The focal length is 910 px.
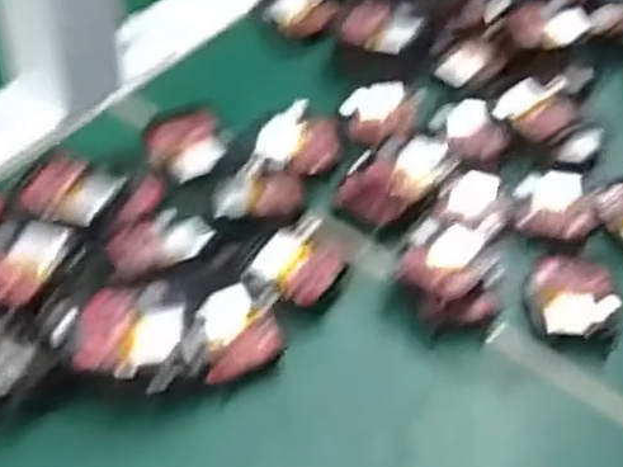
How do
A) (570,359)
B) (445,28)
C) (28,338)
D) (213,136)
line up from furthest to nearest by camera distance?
(445,28)
(213,136)
(570,359)
(28,338)

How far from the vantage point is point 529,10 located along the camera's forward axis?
1.624 feet

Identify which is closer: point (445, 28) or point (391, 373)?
point (391, 373)

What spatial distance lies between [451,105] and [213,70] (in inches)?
4.92

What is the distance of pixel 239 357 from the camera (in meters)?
0.357

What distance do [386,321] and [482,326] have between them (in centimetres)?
4.1

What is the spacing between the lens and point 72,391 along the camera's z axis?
339 mm

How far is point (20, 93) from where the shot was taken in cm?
43.4

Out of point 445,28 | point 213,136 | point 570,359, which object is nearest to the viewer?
point 570,359

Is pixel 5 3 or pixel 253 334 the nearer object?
pixel 253 334

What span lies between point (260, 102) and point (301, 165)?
1.86 inches

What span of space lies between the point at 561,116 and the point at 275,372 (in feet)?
0.685

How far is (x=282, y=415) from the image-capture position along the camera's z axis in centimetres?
35.8

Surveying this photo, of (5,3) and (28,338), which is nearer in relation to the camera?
(28,338)

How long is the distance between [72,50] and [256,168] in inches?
3.97

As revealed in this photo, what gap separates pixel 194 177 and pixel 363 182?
78mm

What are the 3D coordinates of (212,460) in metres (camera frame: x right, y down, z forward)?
(-0.037, 0.086, 0.347)

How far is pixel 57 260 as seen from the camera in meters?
0.368

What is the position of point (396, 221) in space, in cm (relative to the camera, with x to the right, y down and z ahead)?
(3.8, -0.5, 40.7)

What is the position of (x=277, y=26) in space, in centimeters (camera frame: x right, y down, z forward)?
(-1.9, -11.6, 50.7)

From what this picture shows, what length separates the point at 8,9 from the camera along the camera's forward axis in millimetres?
415

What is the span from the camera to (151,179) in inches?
16.00

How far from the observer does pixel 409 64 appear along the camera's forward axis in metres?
0.486
